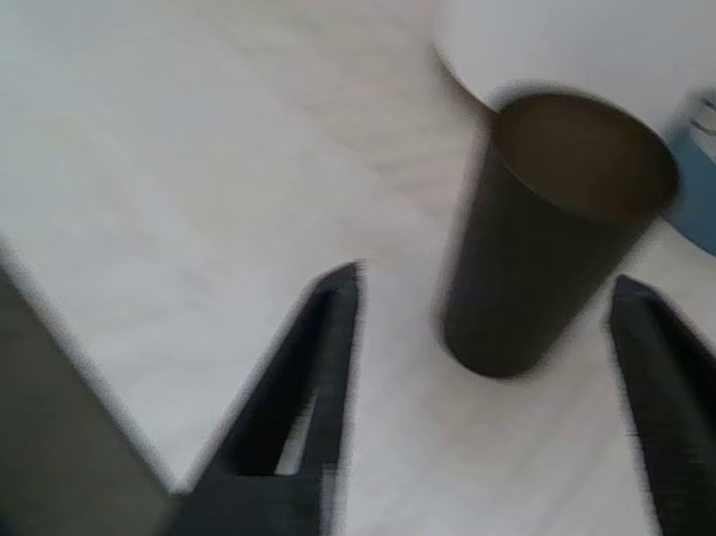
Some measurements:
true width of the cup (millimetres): 63
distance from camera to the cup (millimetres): 230
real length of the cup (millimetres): 128
